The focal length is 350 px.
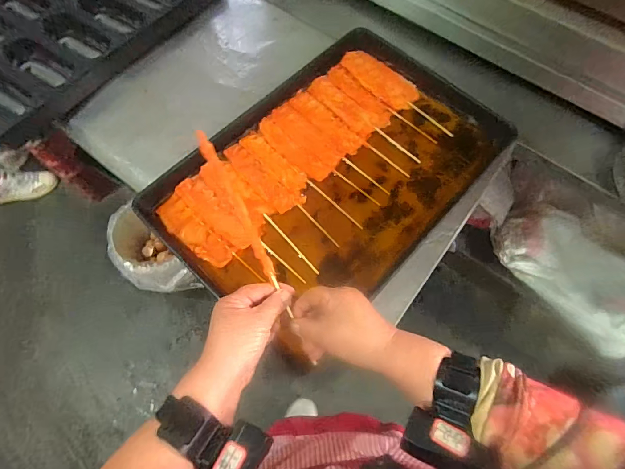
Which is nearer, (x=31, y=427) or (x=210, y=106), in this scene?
(x=210, y=106)

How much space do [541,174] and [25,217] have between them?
75.59 inches

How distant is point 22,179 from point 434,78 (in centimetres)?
157.8

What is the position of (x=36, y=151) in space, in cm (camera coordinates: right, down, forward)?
(-91.5, -27.6, 117.0)

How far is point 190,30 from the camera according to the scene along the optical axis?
81.1 cm

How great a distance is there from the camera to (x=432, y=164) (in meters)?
0.68

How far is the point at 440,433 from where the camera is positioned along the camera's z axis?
287 mm

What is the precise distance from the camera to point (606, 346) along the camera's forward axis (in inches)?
41.92

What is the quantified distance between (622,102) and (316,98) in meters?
0.63

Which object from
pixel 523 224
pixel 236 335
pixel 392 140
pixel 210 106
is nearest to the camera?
pixel 236 335

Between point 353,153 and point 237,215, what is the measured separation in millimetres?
251

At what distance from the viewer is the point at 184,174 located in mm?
633

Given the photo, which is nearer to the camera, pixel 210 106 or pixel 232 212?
pixel 232 212

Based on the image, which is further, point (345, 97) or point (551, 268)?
point (551, 268)

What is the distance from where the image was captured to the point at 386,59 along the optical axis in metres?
0.74

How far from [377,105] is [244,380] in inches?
22.92

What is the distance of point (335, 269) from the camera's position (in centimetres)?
59.8

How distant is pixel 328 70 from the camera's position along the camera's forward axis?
73.9cm

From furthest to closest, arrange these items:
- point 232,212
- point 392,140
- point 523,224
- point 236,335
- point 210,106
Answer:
point 523,224, point 210,106, point 392,140, point 232,212, point 236,335

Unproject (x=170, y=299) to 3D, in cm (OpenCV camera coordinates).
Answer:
(-52.4, 24.0, 130.2)

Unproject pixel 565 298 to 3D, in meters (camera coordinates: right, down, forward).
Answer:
(0.810, 0.205, 1.126)

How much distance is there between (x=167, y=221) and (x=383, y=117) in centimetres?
45.8

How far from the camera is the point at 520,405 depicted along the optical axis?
281mm
